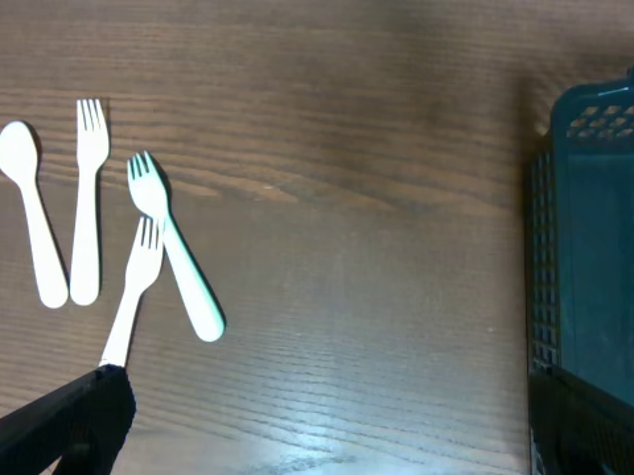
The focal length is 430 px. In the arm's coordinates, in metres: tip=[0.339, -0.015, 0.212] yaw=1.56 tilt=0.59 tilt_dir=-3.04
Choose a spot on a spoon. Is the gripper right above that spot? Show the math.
Spoon: at (15, 143)
Spot straight below the gripper: (345, 323)
Offset right in the picture ≈ -0.275 m
Offset up in the picture ≈ 0.143 m
Picture right, in the arm's axes = (cos(yaw), sin(yaw)) = (cos(1.56), sin(1.56)) = (0.011, 1.000)
Picture up, in the arm's axes = (-sin(yaw), cos(yaw)) = (-1.000, 0.011)
Move = offset right * picture right + offset up * picture up = -0.275 * (0.011, 1.000) + 0.143 * (-1.000, 0.011) = (-0.146, -0.273) m
New position = tip + move = (0.339, -0.015) + (-0.146, -0.273) = (0.193, -0.288) m
Length of the move = sqrt((-0.146)^2 + (-0.273)^2) = 0.310 m
Lined up (within 0.02 m)? 0.310 >= 0.02, so no
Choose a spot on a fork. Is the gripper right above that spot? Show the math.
Fork: at (147, 190)
Spot straight below the gripper: (345, 323)
Offset right in the picture ≈ -0.156 m
Offset up in the picture ≈ 0.100 m
Picture right, in the arm's axes = (cos(yaw), sin(yaw)) = (cos(1.56), sin(1.56)) = (0.011, 1.000)
Picture up, in the arm's axes = (-sin(yaw), cos(yaw)) = (-1.000, 0.011)
Move = offset right * picture right + offset up * picture up = -0.156 * (0.011, 1.000) + 0.100 * (-1.000, 0.011) = (-0.102, -0.155) m
New position = tip + move = (0.339, -0.015) + (-0.102, -0.155) = (0.237, -0.170) m
Length of the move = sqrt((-0.102)^2 + (-0.155)^2) = 0.186 m
Lined up (within 0.02 m)? 0.186 >= 0.02, so no
